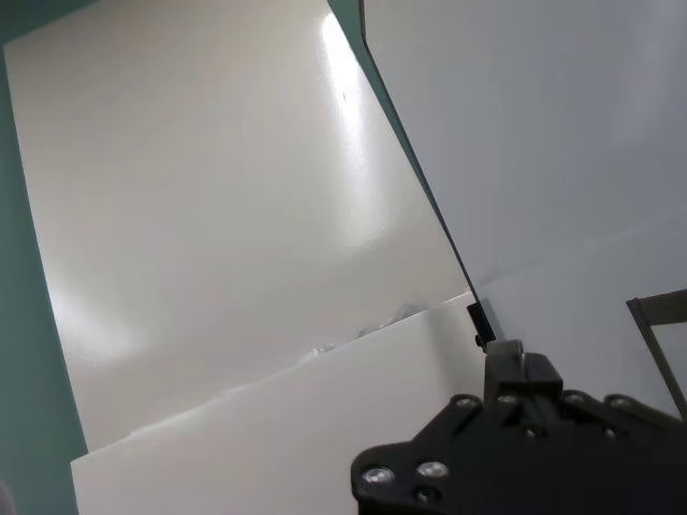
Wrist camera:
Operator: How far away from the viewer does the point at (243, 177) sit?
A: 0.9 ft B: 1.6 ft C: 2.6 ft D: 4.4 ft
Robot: D
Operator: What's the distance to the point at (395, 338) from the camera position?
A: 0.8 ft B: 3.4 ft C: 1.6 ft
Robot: B
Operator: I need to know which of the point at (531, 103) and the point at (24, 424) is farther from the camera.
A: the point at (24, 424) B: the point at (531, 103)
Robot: A
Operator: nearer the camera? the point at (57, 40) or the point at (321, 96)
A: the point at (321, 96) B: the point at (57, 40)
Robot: A
